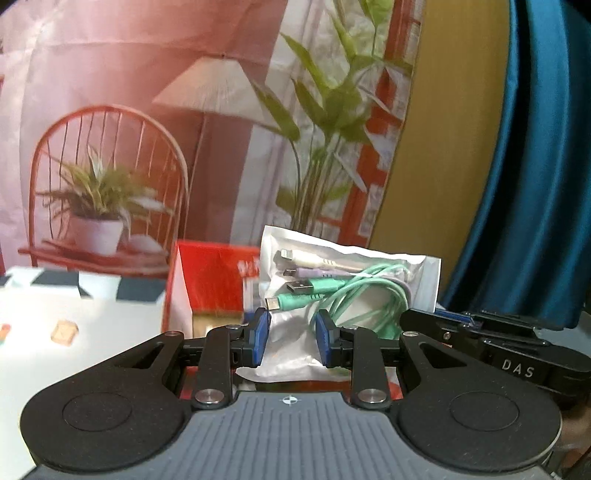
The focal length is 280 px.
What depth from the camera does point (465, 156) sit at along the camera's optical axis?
0.680m

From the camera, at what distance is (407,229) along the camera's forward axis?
2.447 feet

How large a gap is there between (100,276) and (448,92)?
0.978m

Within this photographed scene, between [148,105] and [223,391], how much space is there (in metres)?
0.561

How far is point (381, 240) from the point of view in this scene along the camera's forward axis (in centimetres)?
76.0

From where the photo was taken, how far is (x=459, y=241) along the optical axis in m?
0.709

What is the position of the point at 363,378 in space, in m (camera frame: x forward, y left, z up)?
(0.066, -0.020, -0.035)

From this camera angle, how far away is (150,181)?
0.510m

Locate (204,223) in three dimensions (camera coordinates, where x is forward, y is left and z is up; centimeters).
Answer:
(59.1, 19.2, 5.2)

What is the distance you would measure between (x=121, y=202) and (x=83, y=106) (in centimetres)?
23.4

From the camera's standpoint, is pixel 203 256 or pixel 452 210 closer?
pixel 203 256

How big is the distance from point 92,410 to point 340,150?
25.71 inches

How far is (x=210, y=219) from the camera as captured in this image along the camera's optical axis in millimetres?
591

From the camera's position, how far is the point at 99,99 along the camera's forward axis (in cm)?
39.2

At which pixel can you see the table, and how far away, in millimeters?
[92,318], 324 millimeters

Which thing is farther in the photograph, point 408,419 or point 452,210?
point 452,210

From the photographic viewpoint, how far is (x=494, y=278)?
53.7 centimetres

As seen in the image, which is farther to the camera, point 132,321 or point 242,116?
point 242,116
